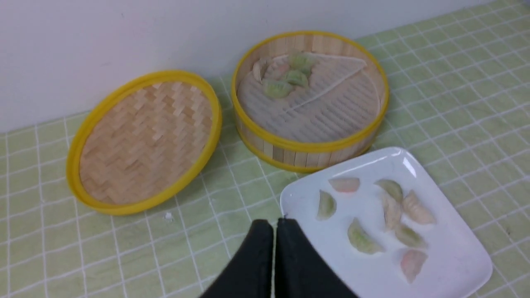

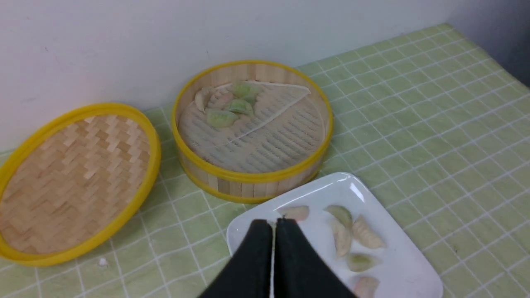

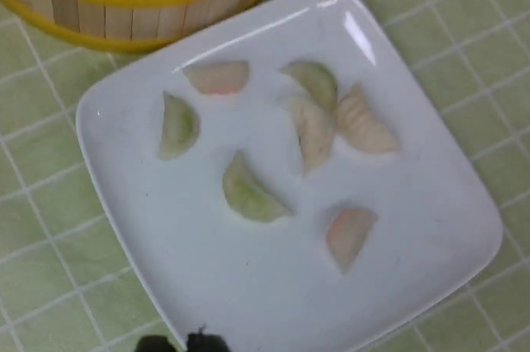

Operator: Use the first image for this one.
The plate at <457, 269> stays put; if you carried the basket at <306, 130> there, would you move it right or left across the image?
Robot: right
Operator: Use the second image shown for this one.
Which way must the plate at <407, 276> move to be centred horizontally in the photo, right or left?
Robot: left
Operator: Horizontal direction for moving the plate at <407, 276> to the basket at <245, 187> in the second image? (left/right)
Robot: left
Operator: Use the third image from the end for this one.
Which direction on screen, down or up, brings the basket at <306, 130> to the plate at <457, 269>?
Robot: down
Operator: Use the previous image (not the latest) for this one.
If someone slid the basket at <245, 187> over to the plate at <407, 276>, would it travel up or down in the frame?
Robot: down
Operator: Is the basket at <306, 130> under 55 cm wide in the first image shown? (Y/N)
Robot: Y
